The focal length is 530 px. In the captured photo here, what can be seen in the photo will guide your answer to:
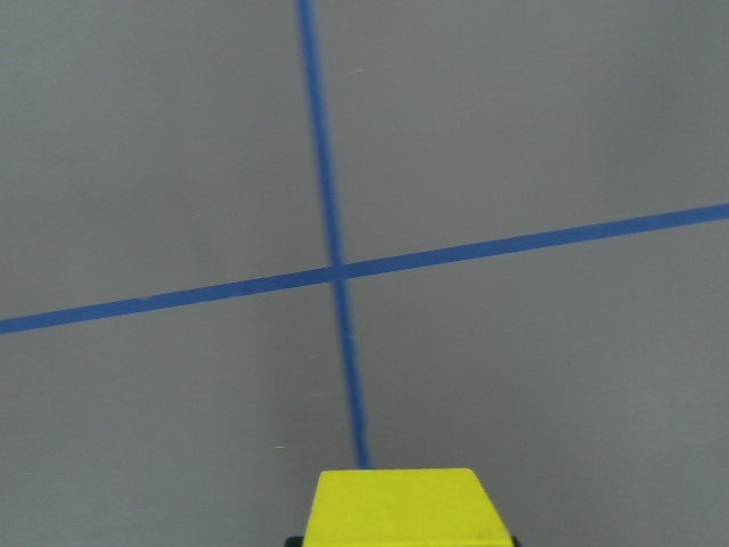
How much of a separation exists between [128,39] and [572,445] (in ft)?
1.37

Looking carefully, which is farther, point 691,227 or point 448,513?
point 691,227

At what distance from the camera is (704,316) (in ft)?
1.21

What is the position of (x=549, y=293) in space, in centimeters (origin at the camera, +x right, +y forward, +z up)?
(12.9, 36.8, -1.2)

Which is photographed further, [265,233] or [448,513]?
[265,233]

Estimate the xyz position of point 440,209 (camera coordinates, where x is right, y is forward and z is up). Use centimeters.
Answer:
(5.2, 36.5, 4.6)

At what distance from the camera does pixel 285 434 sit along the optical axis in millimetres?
380

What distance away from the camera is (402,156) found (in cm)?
36.2

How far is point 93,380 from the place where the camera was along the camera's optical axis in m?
0.38

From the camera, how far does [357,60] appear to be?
357 mm

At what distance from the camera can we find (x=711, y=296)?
36.7cm

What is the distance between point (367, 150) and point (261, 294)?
0.12 m

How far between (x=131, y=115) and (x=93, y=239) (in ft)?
0.30

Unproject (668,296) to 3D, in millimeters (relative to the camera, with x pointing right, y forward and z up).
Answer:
(211, 368, -15)

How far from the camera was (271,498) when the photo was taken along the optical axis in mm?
385

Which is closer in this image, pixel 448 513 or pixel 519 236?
pixel 448 513

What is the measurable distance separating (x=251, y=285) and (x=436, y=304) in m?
0.13

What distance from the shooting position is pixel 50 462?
0.39m

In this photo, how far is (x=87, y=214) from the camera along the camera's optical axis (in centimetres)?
37.0

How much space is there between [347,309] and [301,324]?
35 millimetres

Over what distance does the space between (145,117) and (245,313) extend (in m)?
0.15
